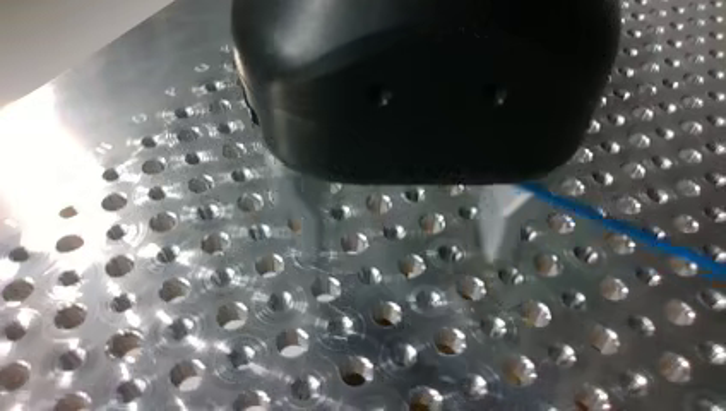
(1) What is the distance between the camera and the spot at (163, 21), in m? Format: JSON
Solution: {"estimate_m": 0.255}
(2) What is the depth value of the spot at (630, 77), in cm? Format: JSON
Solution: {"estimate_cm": 24.3}
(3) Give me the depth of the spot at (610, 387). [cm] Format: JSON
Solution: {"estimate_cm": 14.3}
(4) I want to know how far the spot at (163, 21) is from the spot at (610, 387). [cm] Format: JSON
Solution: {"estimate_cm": 24.7}
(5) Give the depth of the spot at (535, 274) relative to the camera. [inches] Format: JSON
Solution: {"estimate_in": 6.6}
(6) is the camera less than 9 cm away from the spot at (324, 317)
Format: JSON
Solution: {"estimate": false}
